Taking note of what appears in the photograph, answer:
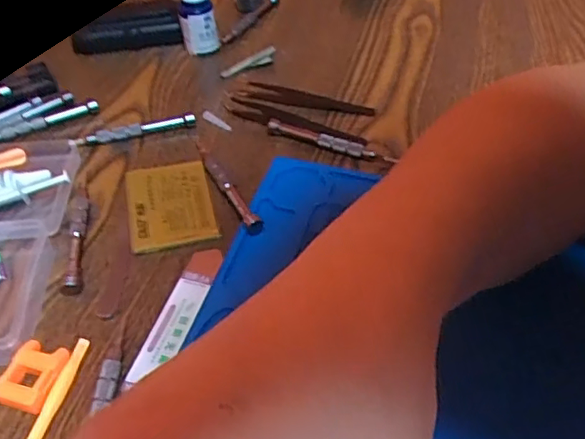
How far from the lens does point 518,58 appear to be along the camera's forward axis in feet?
1.65

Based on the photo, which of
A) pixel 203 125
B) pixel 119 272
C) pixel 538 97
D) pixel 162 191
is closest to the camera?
pixel 538 97

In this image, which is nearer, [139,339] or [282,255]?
[139,339]

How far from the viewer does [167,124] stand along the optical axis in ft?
1.45

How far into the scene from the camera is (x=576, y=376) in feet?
0.97

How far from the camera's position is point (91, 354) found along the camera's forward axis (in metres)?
0.32

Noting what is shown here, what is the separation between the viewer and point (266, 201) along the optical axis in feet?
1.28

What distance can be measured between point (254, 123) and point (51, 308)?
20.5cm

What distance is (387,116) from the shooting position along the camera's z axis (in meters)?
0.45

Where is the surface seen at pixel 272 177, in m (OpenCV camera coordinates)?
(-0.014, -0.030, 0.404)

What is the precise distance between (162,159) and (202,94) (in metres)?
0.09

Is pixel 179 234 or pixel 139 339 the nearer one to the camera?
pixel 139 339

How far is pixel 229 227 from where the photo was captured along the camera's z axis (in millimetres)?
373

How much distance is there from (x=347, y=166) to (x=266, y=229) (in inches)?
3.27

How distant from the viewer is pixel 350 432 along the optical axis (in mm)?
130

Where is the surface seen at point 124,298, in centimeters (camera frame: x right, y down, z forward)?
(-10.0, 4.7, 34.0)

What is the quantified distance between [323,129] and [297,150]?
0.03 m

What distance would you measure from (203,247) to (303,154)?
0.367ft

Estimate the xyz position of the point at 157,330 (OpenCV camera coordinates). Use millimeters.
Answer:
(-76, 63, 322)

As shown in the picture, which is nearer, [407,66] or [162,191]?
[162,191]

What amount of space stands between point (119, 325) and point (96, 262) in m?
0.05

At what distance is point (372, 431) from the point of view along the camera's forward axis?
0.435 ft

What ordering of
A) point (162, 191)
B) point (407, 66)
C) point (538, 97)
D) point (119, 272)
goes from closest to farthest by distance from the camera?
point (538, 97) < point (119, 272) < point (162, 191) < point (407, 66)
